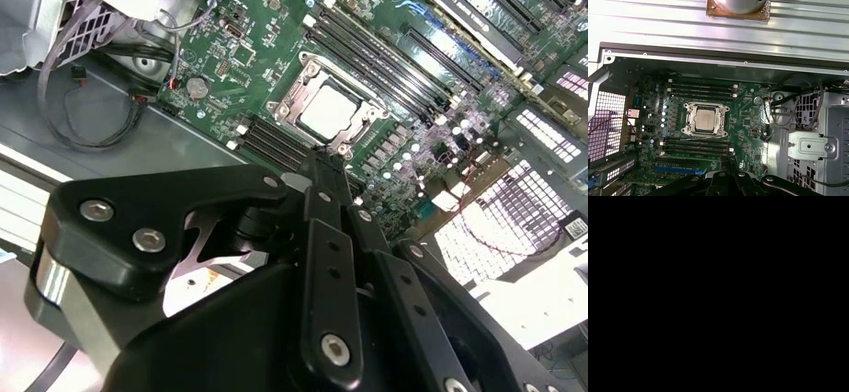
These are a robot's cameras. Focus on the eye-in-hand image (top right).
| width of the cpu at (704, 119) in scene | 4.5 centimetres |
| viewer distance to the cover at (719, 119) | 35.3 centimetres |
